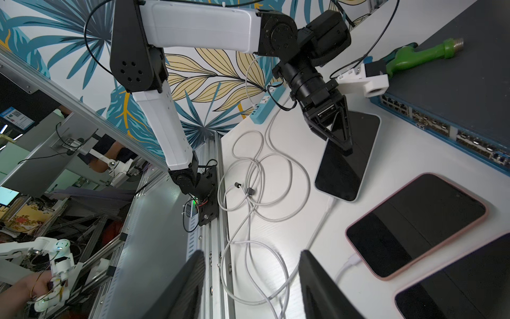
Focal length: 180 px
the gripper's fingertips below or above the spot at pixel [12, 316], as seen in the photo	above
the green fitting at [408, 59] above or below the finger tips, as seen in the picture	above
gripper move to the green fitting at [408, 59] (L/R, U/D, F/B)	28 centimetres to the right; 9 centimetres up; 30 centimetres forward
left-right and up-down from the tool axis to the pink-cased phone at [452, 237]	24 centimetres to the right; 9 centimetres down
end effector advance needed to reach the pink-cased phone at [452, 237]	9 centimetres
